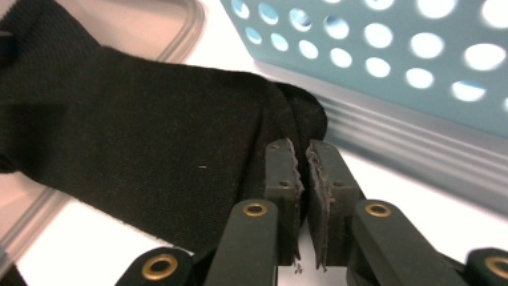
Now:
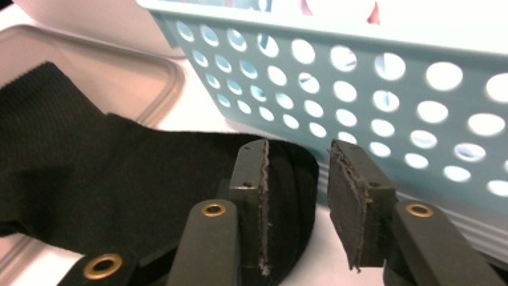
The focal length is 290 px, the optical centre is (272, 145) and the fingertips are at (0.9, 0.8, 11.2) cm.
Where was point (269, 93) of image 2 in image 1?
[314, 18]
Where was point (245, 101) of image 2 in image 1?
[281, 34]
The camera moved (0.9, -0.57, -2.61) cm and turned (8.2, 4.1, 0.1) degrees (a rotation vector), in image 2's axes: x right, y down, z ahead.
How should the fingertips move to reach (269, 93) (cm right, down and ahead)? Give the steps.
In image 1: (314, 18)
Lens distortion: small
Without the rotation = (314, 18) rotated by (-8.2, -4.1, -0.1) degrees = (291, 66)
Shift in y = 66 − 93 = -27 px
Pixels from centre = 66 − 145 = -79 px
Depth = (focal length × move down − pixels from centre × move ahead) ÷ shift = (290 × (-0.57) − (-79) × (-2.61)) ÷ (-27) = (-165.3 − 206.19) ÷ (-27) = -371.49 ÷ (-27) = 13.8 cm
Right of the camera = (x − centre x) × depth ÷ focal length = (269 − 272) × 13.8 ÷ 290 = -0.1 cm
Down from the camera = (y − centre y) × depth ÷ focal length = (93 − 145) × 13.8 ÷ 290 = -2.5 cm
From the fingertips = (right, down, depth) − fingertips = (-0.1, -2.5, 13.8) − (0.9, 0.8, 11.2) = (-1.0, -3.3, 2.6) cm
Between the fingers? no
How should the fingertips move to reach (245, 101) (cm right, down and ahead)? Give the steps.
In image 1: (281, 34)
Lens distortion: small
Without the rotation = (281, 34) rotated by (-8.2, -4.1, -0.1) degrees = (260, 79)
Shift in y = 79 − 101 = -22 px
Pixels from centre = 79 − 145 = -66 px
Depth = (focal length × move down − pixels from centre × move ahead) ÷ shift = (290 × (-0.57) − (-66) × (-2.61)) ÷ (-22) = (-165.3 − 172.26) ÷ (-22) = -337.56 ÷ (-22) = 15.3 cm
Right of the camera = (x − centre x) × depth ÷ focal length = (245 − 272) × 15.3 ÷ 290 = -1.4 cm
Down from the camera = (y − centre y) × depth ÷ focal length = (101 − 145) × 15.3 ÷ 290 = -2.3 cm
From the fingertips = (right, down, depth) − fingertips = (-1.4, -2.3, 15.3) − (0.9, 0.8, 11.2) = (-2.3, -3.1, 4.1) cm
Between the fingers? no
